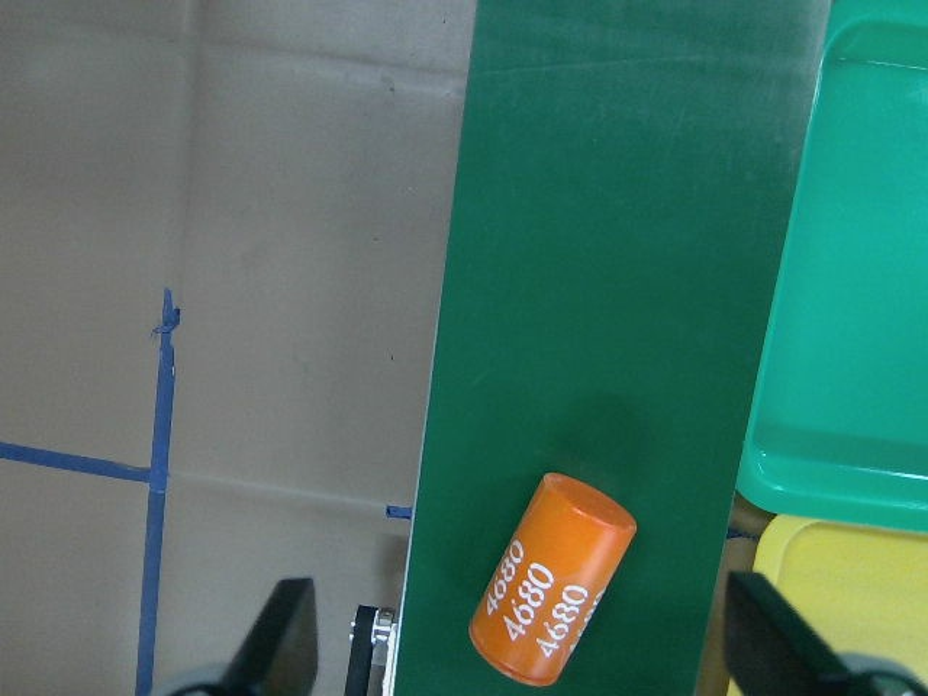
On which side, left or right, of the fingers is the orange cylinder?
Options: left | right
right
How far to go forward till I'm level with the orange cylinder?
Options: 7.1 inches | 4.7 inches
4.7 inches
